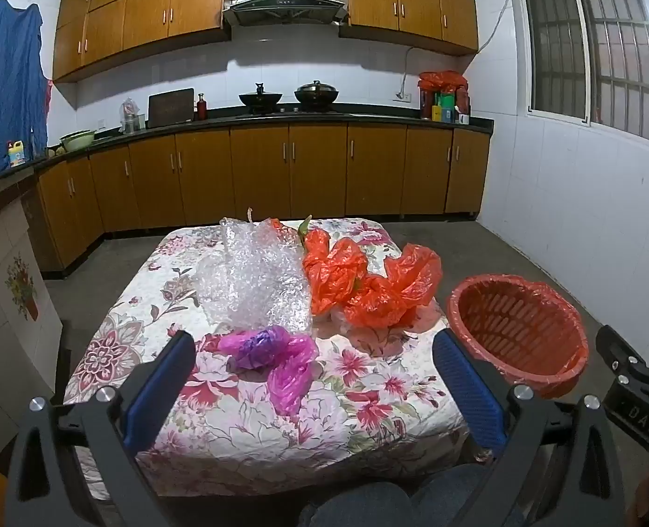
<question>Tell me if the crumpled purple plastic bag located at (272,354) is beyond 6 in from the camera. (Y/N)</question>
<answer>Y</answer>
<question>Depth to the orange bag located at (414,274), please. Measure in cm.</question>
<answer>It's roughly 38.0 cm from the lens.</answer>
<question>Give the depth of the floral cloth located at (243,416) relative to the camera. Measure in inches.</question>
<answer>10.3 in, roughly.</answer>
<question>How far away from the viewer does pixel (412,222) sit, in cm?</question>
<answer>Around 207.9 cm.</answer>
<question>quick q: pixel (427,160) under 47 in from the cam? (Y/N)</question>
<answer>N</answer>
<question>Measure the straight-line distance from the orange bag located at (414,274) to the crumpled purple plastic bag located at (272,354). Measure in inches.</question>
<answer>Close to 8.4 in.</answer>
